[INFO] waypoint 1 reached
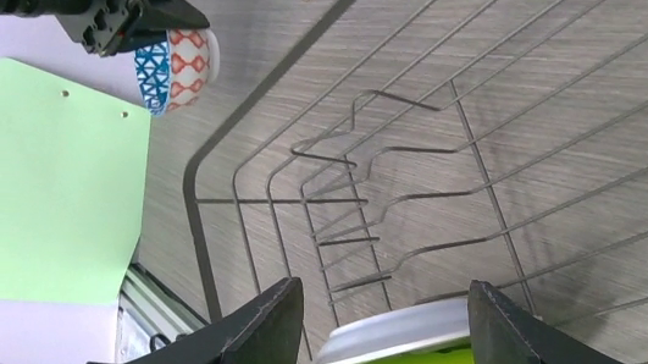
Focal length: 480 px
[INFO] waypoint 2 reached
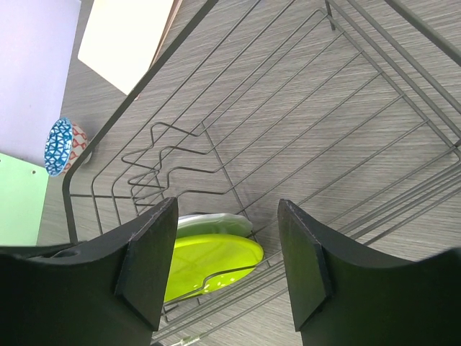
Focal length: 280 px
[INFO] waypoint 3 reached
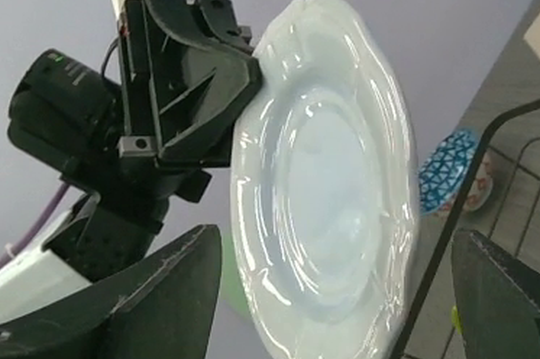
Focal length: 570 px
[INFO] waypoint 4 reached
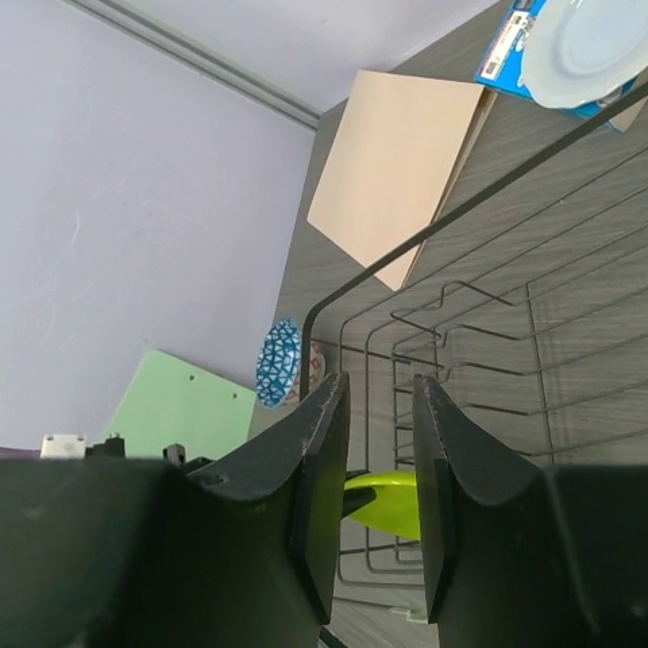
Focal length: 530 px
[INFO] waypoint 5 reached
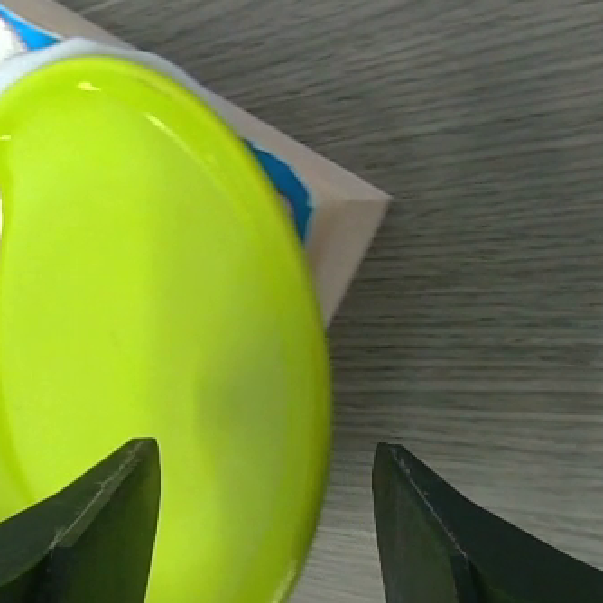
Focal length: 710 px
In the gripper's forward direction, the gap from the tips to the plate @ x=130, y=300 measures 1.7 inches.
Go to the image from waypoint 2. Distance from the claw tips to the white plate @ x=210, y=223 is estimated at 3.6 inches.
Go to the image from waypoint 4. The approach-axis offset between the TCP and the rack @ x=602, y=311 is 6.9 inches.
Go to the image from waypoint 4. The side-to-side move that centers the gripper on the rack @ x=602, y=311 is 6.3 inches to the right.
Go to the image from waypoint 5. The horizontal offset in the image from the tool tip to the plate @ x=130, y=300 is 1.3 inches to the left.
